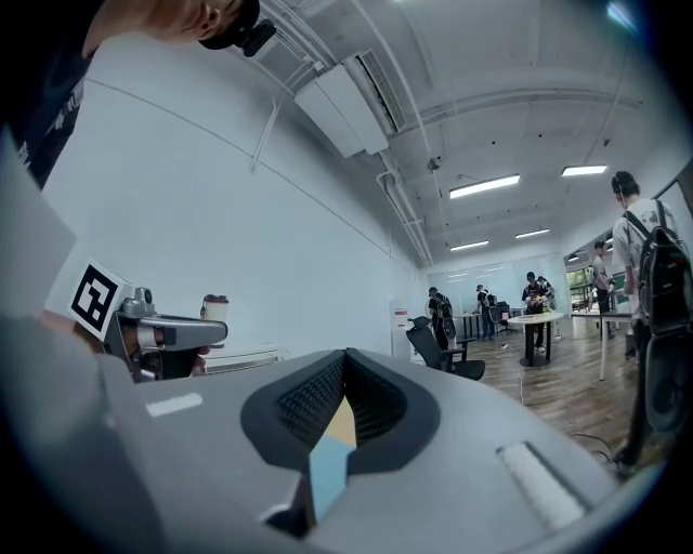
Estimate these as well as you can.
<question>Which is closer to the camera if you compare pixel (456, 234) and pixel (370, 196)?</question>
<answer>Pixel (370, 196)</answer>
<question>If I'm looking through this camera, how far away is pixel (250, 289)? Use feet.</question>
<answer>Approximately 2.9 ft</answer>
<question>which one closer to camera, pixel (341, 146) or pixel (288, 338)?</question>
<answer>Pixel (288, 338)</answer>
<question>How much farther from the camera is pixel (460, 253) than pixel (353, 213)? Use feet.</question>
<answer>Approximately 6.3 ft</answer>
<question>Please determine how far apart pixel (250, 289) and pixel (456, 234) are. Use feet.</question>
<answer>Approximately 16.5 ft</answer>
